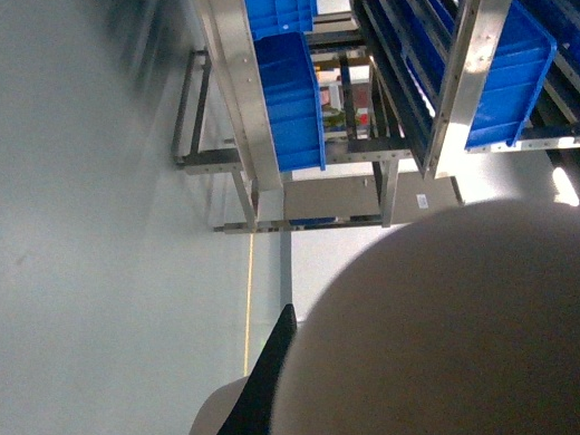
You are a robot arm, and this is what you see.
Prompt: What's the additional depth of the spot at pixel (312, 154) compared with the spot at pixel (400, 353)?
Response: Around 1342 millimeters.

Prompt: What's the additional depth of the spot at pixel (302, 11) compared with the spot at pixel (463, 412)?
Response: Around 980 millimeters.

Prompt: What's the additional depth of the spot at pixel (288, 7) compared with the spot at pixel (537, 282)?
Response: Around 959 millimeters.

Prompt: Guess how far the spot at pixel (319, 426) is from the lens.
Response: Around 76 millimeters.

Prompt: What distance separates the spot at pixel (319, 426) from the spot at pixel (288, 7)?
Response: Around 1086 millimeters.

